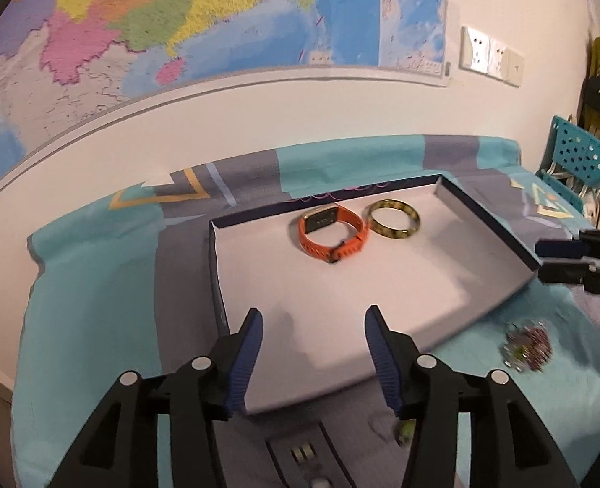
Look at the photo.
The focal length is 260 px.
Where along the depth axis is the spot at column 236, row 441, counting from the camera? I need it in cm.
~12.8cm.
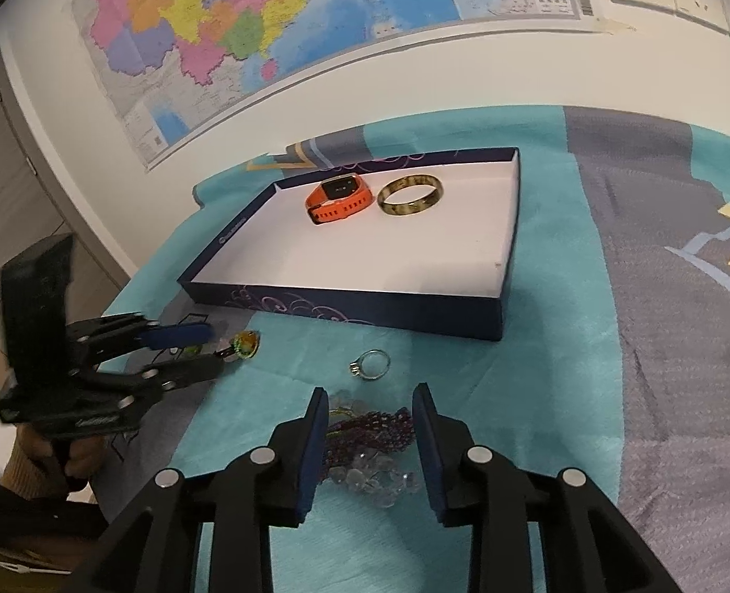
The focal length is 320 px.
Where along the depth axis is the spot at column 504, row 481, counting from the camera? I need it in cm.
~6.2cm.
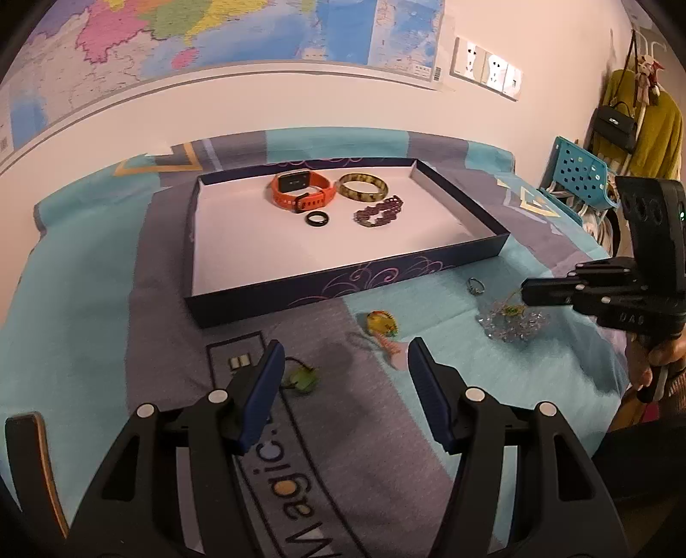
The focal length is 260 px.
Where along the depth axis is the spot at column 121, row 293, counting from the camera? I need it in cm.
~16.3cm.
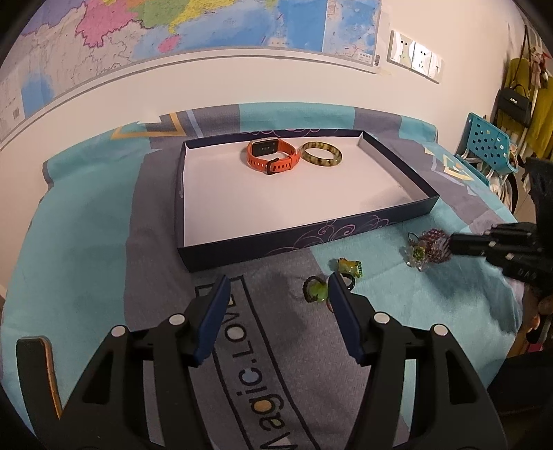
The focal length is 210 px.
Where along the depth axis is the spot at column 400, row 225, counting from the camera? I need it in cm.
~21.7cm.
